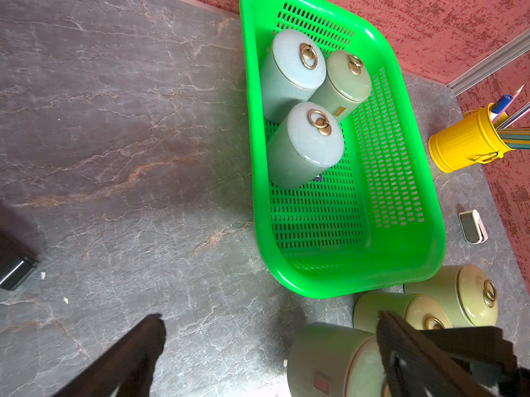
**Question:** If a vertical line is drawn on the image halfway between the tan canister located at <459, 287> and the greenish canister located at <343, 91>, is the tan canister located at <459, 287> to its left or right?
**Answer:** Right.

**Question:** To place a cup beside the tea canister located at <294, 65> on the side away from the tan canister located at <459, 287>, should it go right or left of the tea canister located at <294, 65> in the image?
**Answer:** Left.

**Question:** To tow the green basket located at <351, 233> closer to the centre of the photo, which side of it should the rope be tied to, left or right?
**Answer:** Left.

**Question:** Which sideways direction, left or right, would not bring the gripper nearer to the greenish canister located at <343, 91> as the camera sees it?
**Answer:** Left.

